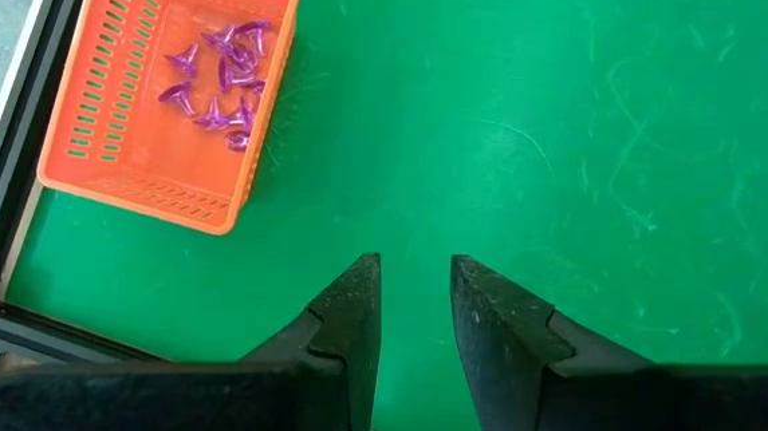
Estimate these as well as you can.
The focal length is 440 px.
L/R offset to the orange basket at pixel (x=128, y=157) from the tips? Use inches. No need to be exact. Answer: left by 7
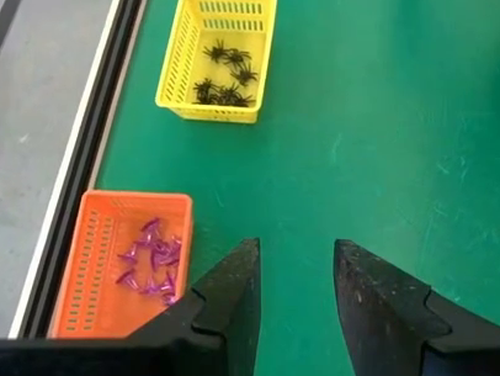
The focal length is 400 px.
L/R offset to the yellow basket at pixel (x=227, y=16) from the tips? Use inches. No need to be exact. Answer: left by 2
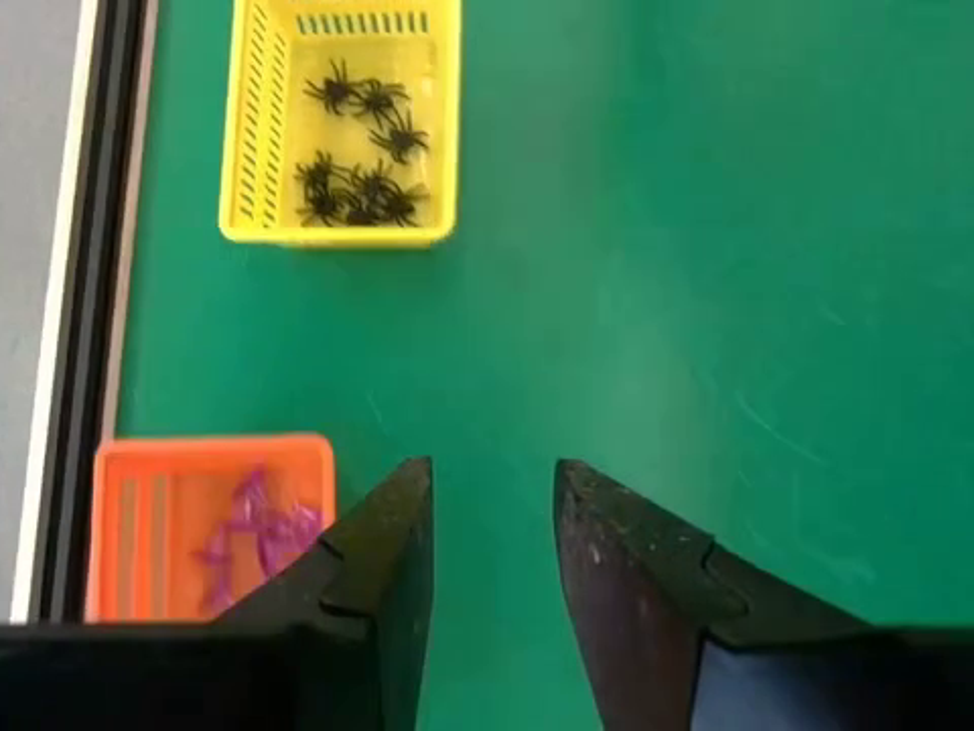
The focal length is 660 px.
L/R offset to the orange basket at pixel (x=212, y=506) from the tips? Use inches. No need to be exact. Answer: left by 5
